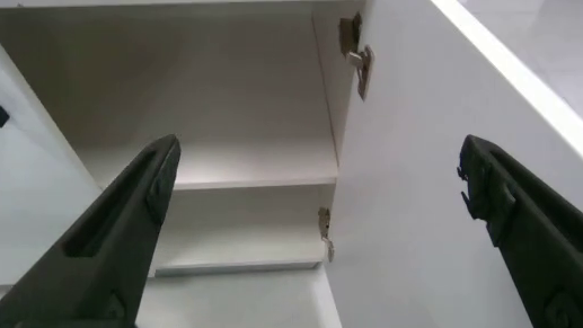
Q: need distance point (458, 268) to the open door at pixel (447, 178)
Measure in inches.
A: 2.4
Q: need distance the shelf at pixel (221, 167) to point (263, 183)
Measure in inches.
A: 2.7
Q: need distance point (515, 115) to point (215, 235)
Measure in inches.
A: 27.6
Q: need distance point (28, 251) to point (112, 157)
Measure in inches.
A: 10.7
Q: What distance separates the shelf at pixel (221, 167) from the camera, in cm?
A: 56.3
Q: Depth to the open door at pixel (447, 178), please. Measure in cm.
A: 23.5
